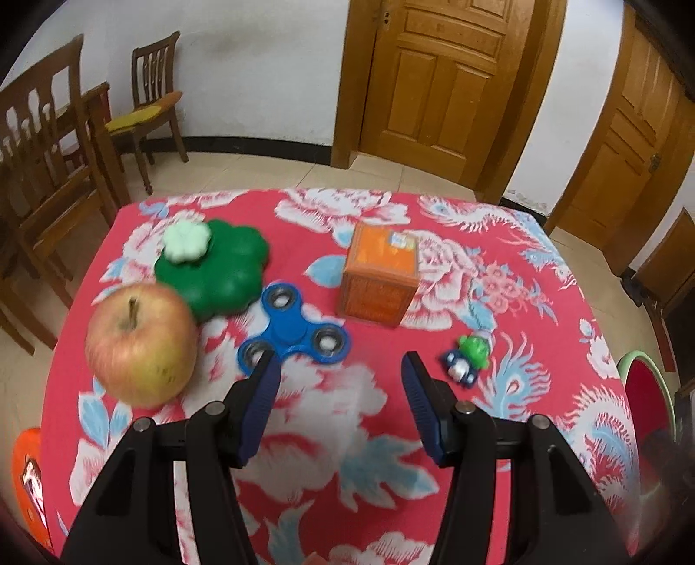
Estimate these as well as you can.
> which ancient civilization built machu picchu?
the inca
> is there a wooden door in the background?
yes, there is
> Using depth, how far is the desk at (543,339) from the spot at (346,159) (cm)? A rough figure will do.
142 centimeters
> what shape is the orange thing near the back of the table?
it's shaped like a box, roughly a cube.
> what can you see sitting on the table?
there's an apple, a blue fidget spinner, an orange box, a green lumpy thing with a pale green top, and a small dark blue and green object.
